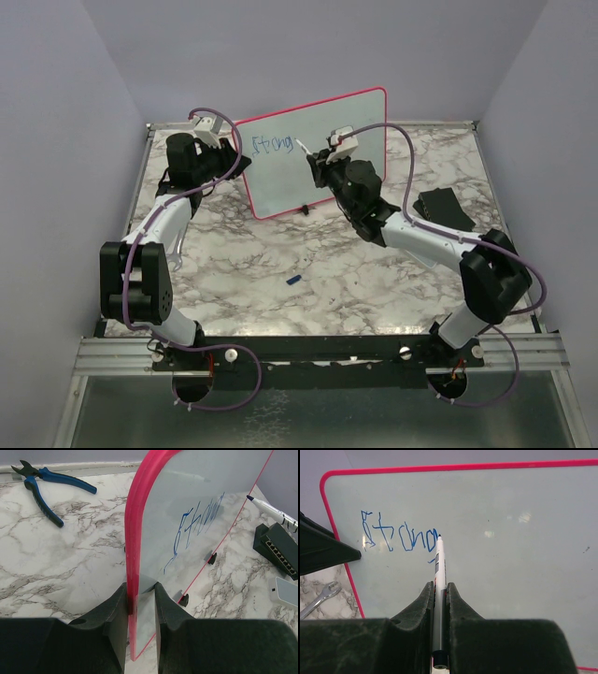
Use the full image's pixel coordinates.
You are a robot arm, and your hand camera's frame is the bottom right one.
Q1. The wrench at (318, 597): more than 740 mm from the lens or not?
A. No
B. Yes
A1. A

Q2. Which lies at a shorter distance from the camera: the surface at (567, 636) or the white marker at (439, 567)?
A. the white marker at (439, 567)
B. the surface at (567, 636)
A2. A

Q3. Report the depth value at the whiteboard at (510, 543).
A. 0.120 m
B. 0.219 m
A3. B

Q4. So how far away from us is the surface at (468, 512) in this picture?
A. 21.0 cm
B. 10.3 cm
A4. A

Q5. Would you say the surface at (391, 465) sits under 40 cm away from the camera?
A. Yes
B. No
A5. B

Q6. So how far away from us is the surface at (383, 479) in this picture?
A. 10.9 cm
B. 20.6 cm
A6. B

